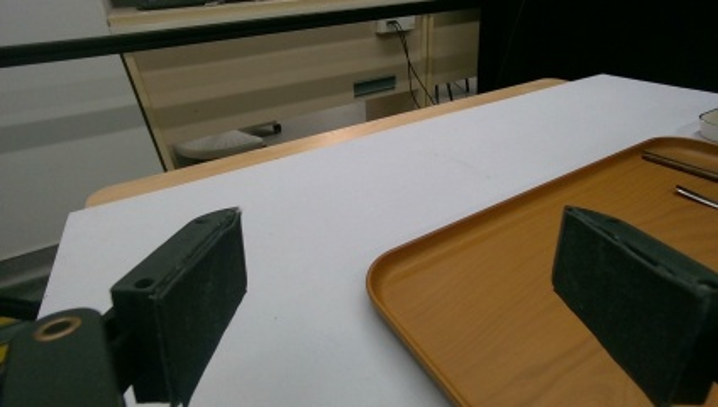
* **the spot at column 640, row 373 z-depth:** 71 mm
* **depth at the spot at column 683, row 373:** 61 mm
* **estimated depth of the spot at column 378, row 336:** 203 mm
